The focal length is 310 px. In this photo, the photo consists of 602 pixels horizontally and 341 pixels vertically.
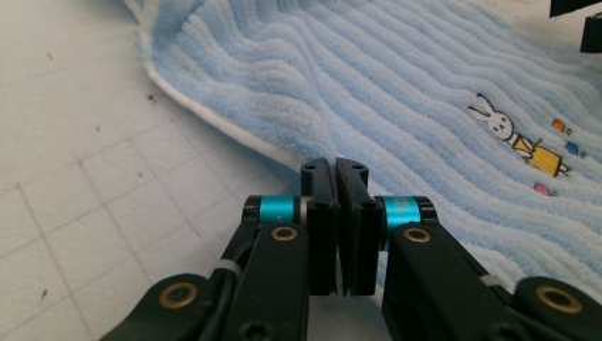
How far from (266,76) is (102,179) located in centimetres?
8.0

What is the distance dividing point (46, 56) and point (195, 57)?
0.071m

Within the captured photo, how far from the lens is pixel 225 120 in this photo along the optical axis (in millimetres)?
123

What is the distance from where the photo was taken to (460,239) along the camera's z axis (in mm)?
120

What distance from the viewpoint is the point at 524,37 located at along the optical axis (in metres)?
0.245

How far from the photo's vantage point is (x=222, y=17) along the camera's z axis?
0.171 metres

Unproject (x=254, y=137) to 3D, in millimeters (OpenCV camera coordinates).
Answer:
(-17, -12, 115)

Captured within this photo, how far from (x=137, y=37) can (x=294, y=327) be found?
18.1cm

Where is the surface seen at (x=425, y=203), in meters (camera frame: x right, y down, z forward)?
(0.033, 0.009, 0.082)

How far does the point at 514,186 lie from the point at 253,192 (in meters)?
0.127

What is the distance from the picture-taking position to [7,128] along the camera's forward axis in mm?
124

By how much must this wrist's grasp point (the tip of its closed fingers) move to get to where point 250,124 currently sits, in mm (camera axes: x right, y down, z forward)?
(-29, -25, 6)

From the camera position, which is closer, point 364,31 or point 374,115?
point 374,115

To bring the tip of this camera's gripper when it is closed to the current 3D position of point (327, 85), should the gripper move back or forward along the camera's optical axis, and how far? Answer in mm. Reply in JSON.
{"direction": "forward", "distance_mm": 56}

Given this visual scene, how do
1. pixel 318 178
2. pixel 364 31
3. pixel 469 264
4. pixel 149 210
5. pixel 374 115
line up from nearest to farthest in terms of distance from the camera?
1. pixel 469 264
2. pixel 318 178
3. pixel 149 210
4. pixel 374 115
5. pixel 364 31

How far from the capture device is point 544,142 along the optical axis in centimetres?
17.4

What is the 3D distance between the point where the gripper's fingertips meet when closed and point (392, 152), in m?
0.054

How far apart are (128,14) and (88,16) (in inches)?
0.81

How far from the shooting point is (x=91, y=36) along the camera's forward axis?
16.5 centimetres

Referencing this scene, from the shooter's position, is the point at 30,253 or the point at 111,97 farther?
the point at 111,97

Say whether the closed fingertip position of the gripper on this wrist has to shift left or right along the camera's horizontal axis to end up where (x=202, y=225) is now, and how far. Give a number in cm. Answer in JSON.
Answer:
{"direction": "left", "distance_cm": 4.6}

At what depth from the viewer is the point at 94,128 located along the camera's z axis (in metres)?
0.131

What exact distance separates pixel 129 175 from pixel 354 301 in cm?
9.7

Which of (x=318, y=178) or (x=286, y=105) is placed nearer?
(x=318, y=178)

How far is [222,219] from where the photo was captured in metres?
0.116

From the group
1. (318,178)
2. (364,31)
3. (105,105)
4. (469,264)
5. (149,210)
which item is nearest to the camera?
(469,264)

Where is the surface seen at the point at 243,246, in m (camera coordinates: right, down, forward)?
(-0.013, 0.018, 0.072)
